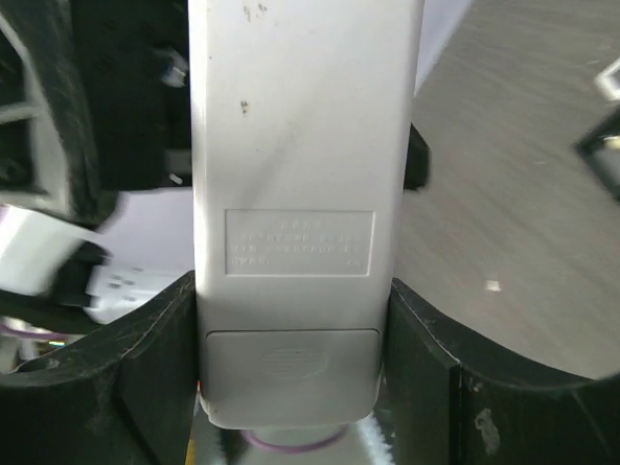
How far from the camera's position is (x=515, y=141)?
1.541ft

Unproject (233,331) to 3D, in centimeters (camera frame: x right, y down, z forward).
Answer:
(-2.0, 2.6, 11.9)

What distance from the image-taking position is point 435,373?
83mm

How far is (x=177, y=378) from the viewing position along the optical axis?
104mm

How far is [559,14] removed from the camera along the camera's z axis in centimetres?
47.1

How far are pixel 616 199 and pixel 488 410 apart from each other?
1.167 feet

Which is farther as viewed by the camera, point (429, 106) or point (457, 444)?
point (429, 106)

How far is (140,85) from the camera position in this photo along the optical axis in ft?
0.53

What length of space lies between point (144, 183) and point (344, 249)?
0.287 ft

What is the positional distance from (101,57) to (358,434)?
49.6 cm

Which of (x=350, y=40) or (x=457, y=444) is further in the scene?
(x=350, y=40)

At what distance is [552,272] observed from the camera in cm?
39.1

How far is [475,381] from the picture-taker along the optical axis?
0.215 feet

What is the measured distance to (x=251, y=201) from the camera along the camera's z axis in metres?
0.11

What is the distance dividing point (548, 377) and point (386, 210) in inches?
2.30

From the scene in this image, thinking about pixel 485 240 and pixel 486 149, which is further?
pixel 486 149

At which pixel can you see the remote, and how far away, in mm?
(297, 137), 107 mm

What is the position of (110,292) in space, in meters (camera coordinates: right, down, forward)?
(-0.213, 0.063, 0.477)
